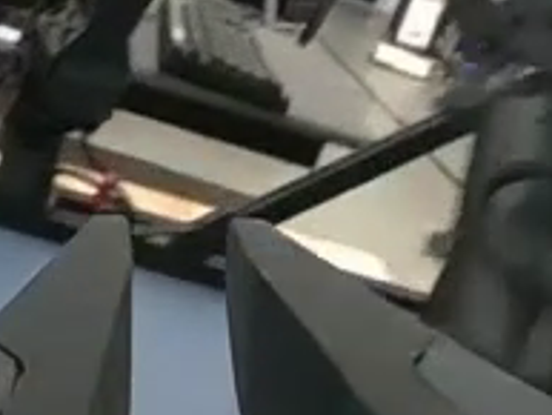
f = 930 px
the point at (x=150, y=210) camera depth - 76 centimeters
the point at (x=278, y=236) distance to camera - 10 centimeters
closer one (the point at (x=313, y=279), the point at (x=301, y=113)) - the point at (x=313, y=279)
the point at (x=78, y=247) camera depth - 10 centimeters
